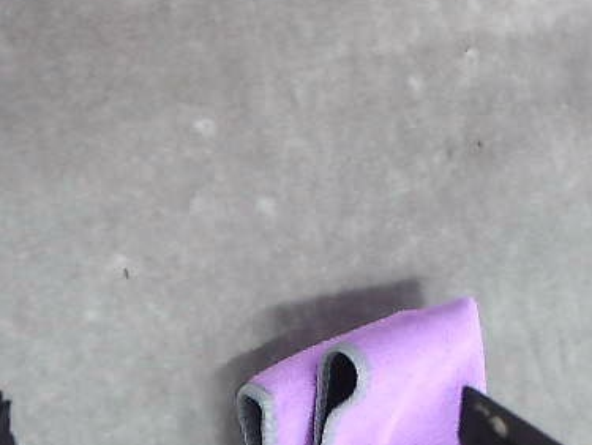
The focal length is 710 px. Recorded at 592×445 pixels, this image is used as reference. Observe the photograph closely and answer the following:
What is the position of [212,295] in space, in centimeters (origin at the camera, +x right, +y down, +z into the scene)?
(-3.5, 3.1, 29.8)

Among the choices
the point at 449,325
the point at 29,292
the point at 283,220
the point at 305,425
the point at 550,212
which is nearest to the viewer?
the point at 29,292

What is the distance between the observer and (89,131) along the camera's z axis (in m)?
0.27

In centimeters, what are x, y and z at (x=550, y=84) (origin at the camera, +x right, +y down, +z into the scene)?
(15.0, -8.2, 44.5)

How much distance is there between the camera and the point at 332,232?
0.34 m

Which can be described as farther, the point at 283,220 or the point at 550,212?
the point at 550,212

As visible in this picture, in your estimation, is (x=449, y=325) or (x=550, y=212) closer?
(x=449, y=325)

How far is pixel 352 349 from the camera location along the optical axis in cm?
30.3

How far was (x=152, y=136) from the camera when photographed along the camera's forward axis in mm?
287

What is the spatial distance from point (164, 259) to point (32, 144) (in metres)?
0.07

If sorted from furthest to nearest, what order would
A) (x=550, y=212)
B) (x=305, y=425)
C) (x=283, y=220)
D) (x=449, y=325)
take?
(x=550, y=212), (x=449, y=325), (x=283, y=220), (x=305, y=425)

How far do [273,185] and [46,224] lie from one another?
104 mm

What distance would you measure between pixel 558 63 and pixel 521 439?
0.39 meters

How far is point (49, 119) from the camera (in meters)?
0.26

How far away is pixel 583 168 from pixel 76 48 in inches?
12.71

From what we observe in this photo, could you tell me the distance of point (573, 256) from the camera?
17.66 inches

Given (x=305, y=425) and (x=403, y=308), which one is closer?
(x=305, y=425)

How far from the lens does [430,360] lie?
0.34 metres

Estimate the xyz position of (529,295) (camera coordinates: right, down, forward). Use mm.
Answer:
(132, 42, 420)

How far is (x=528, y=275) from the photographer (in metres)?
0.42

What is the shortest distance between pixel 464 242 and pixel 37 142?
0.23 meters

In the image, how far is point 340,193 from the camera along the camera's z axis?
343mm

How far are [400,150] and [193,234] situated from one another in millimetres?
127
